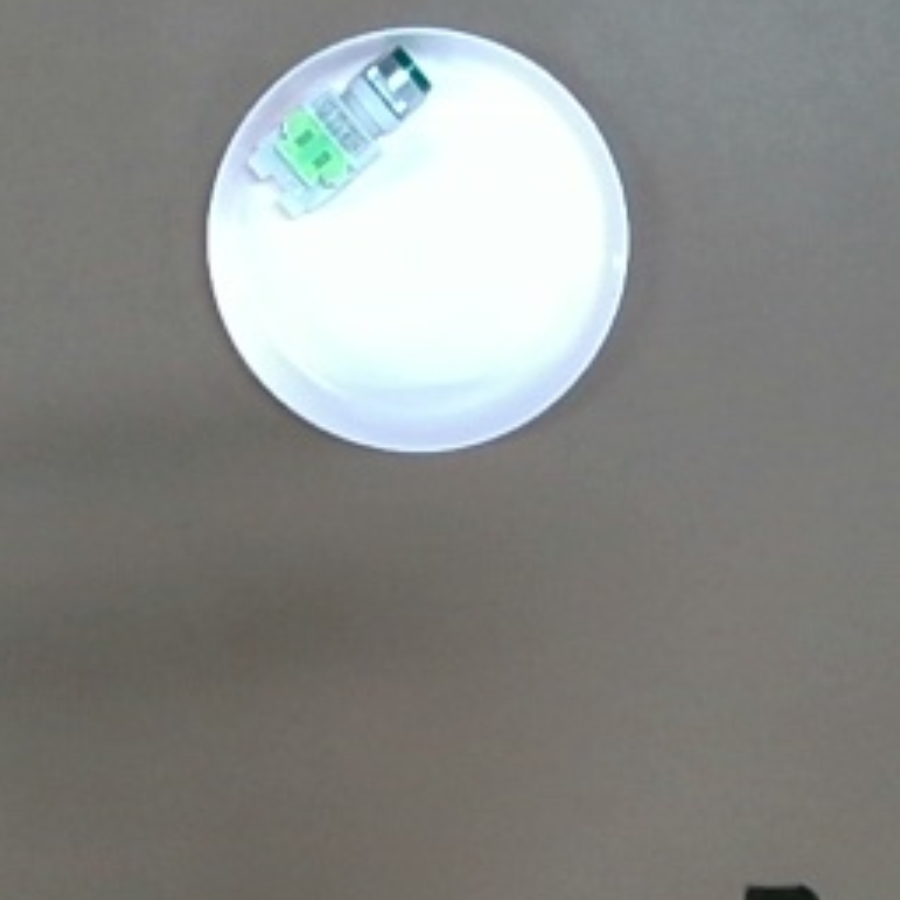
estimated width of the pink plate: 19 cm
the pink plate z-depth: 61 cm
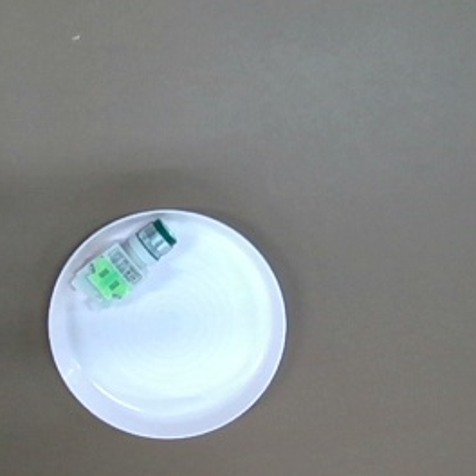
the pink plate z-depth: 56 cm
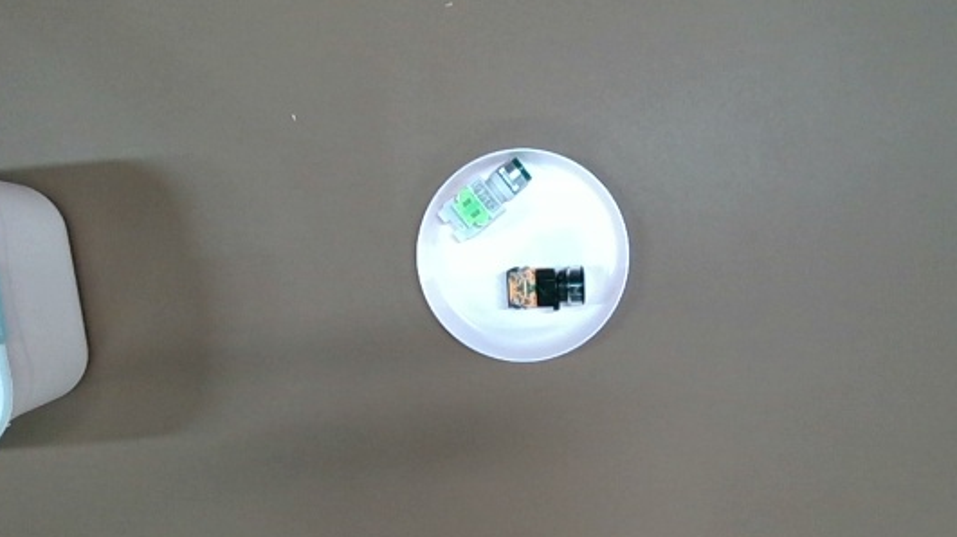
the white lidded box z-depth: 52 cm
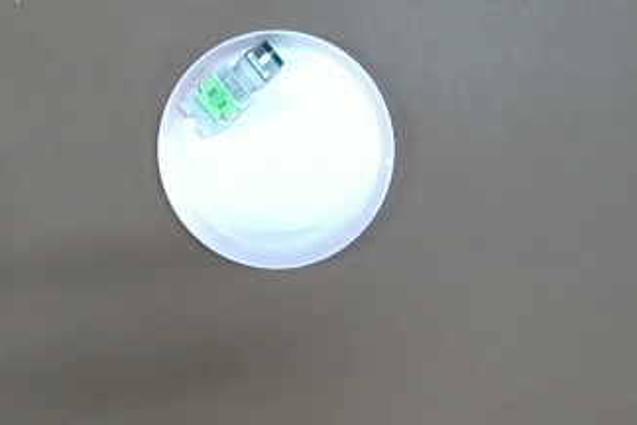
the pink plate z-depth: 61 cm
